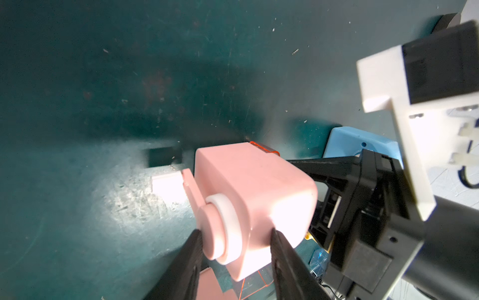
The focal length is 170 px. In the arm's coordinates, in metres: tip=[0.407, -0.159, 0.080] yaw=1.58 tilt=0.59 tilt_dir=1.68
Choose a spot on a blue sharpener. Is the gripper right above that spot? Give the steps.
Blue sharpener: at (344, 141)
Going straight down, the gripper lands at: (237, 241)
Gap right in the image ≈ 0.197 m
Gap up in the image ≈ 0.000 m
Image right, in the arm's axes = (cos(yaw), sin(yaw)) = (cos(1.58), sin(1.58)) = (-0.009, 1.000)
Image up, in the arm's axes = (-sin(yaw), cos(yaw)) = (-1.000, -0.009)
Move = gap right * image right + gap up * image up = 0.197 * (-0.009, 1.000) + 0.000 * (-1.000, -0.009) = (-0.002, 0.197) m
Target = tip + move = (0.407, -0.159) + (-0.002, 0.197) = (0.405, 0.038) m
Distance to move = sqrt((-0.002)^2 + 0.197^2) = 0.197 m
Lined up (within 0.02 m)? 0.197 >= 0.02, so no
